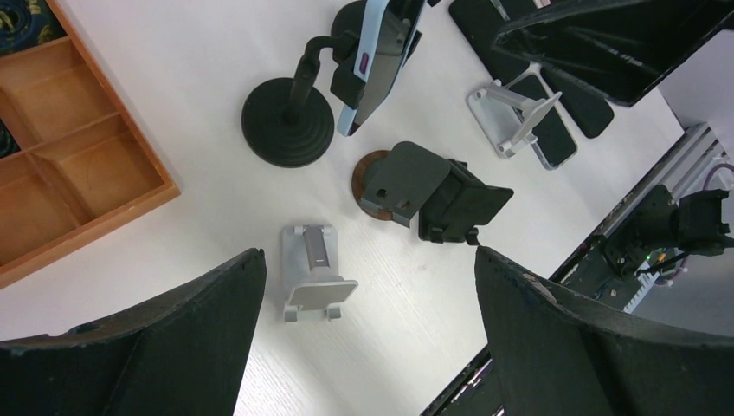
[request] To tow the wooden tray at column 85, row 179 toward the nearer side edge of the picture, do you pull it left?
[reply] Yes.
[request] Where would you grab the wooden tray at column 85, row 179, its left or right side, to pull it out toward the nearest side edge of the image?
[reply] Left.
